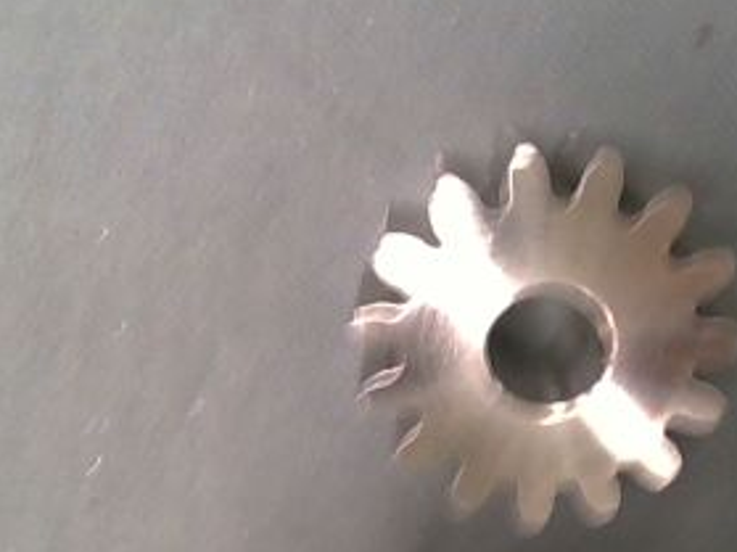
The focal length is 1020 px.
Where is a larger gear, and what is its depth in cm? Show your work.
Location: (550, 349)
Opposite edges: (430, 464), (683, 187)
Size in pixels = √((683 − 430)² + (464 − 187)²) = 375 px
Physical size ≈ 5.5 cm
Depth = focal length × physical size / size in pixels = 1020 × 5.5 / 375 = 15.0 cm
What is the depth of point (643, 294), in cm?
14.7
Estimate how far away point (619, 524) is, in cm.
16.2
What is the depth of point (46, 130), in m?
0.143
